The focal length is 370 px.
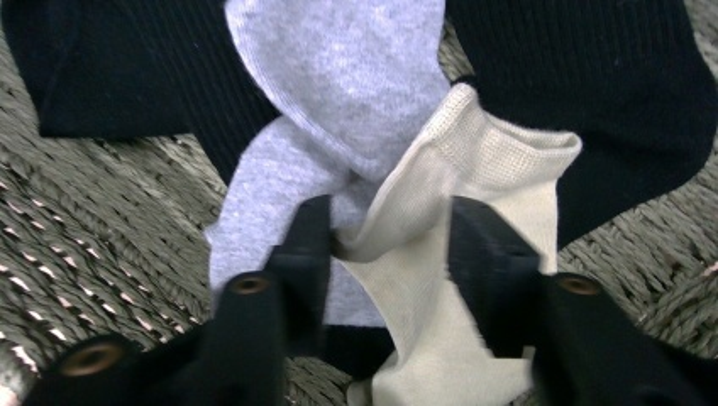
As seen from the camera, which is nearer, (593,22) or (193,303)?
(593,22)

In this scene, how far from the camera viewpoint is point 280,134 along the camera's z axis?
0.408 feet

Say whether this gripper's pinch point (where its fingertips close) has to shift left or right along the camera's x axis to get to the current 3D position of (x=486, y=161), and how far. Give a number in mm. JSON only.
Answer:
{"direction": "right", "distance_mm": 24}

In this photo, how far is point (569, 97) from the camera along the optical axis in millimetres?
124

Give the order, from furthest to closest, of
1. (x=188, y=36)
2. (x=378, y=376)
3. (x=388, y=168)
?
(x=378, y=376)
(x=188, y=36)
(x=388, y=168)

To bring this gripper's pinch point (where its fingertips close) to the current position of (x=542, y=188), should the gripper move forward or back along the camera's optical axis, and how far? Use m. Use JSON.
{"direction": "forward", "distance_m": 0.022}

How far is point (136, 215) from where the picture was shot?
0.526 ft

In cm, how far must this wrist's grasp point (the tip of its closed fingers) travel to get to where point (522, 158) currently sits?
4.9

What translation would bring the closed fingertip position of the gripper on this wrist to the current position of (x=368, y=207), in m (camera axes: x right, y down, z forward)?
(-0.006, -0.005, 0.002)

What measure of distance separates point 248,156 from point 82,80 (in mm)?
70

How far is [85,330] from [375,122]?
11.8 cm

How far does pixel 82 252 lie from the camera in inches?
5.71

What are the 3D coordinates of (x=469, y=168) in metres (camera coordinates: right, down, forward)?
(0.028, -0.009, 0.094)

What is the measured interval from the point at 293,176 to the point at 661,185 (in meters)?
0.133

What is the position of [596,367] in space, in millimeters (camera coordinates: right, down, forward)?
(33, 23, 51)

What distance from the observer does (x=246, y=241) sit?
4.84 inches

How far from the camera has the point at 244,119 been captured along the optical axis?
13.4 centimetres

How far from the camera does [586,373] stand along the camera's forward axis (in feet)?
0.167

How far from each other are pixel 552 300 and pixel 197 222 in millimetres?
140

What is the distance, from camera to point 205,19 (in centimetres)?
12.6

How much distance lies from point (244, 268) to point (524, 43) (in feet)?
0.402

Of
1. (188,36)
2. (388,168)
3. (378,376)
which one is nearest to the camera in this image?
(388,168)

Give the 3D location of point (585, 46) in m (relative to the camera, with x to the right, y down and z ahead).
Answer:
(0.077, -0.053, 0.123)

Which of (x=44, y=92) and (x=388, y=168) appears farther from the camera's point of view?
(x=44, y=92)

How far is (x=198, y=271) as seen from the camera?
0.163 meters
